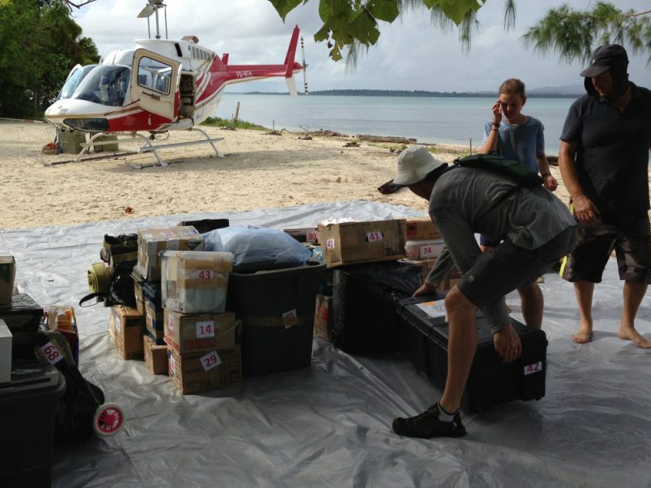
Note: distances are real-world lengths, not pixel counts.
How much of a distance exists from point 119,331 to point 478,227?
2157mm

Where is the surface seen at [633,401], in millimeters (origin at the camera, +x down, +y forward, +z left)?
(766, 3262, -1501)

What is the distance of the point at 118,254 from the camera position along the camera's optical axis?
4.00m

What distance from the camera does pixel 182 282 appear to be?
3183mm

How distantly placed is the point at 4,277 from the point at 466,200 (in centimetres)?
194

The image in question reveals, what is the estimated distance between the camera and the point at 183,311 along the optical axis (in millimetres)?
3229

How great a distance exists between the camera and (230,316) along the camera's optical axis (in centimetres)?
332

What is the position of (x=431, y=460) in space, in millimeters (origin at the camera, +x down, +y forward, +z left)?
(884, 2731, -433)

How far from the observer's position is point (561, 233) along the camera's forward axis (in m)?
2.64

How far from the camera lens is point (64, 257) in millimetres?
5834

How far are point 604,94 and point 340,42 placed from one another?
217 cm

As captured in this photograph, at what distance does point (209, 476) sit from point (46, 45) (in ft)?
106

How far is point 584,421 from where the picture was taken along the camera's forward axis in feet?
10.1

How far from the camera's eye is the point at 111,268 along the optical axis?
412 centimetres

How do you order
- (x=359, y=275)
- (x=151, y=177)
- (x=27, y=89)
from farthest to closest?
1. (x=27, y=89)
2. (x=151, y=177)
3. (x=359, y=275)

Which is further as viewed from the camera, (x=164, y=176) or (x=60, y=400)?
(x=164, y=176)

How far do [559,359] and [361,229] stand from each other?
1341 millimetres

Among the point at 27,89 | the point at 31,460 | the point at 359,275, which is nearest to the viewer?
the point at 31,460

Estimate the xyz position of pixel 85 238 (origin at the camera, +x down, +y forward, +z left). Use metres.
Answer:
(-0.06, 6.43, 2.37)

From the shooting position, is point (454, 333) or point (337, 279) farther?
point (337, 279)

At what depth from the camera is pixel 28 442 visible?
2.36m

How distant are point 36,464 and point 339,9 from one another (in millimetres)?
1913

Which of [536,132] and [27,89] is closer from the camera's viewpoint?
[536,132]
